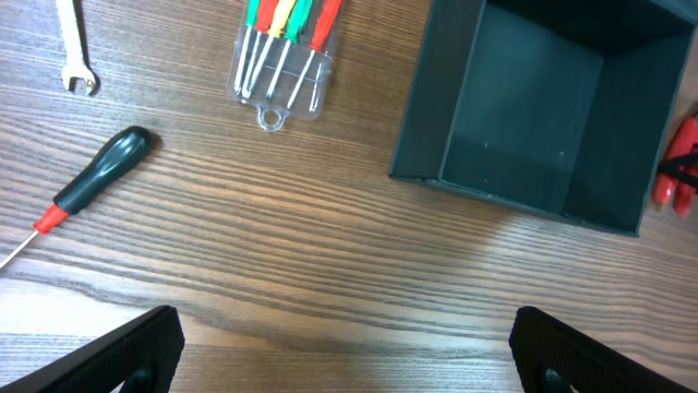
Question: Which one is less far from the gripper tips: the screwdriver near (124, 151) or the small silver wrench?
A. the small silver wrench B. the screwdriver
Answer: B.

